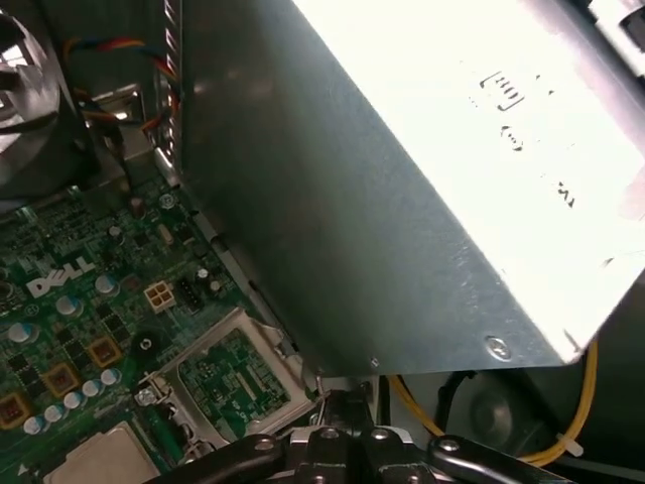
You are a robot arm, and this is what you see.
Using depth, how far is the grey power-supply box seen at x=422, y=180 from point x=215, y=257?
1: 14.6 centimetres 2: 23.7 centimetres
1: 14.6 centimetres
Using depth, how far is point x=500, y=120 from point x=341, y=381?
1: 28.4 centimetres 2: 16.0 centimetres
2: 16.0 centimetres
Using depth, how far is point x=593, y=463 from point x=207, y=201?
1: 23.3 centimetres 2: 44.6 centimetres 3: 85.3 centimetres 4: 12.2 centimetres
1: 23.3 centimetres
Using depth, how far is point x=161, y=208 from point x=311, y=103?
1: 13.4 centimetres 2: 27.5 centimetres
1: 13.4 centimetres
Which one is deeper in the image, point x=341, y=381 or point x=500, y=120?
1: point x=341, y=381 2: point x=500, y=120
1: point x=341, y=381
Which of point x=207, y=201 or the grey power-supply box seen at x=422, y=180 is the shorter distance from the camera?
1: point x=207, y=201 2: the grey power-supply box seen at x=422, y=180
2: the grey power-supply box seen at x=422, y=180
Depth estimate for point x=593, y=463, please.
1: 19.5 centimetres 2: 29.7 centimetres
1: 19.5 centimetres
